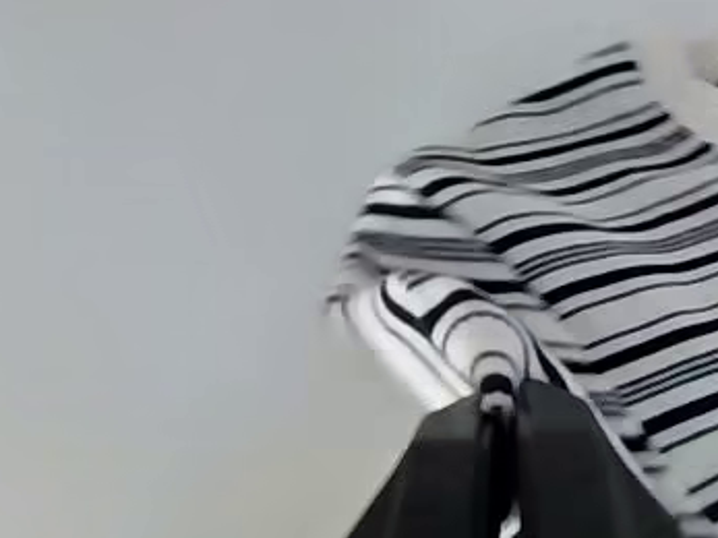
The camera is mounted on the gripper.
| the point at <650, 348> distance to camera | 16.0 cm |
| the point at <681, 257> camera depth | 18.2 cm |
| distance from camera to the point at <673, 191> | 20.1 cm |
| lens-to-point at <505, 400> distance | 8.9 cm |
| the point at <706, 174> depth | 20.5 cm |
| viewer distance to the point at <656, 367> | 15.6 cm |
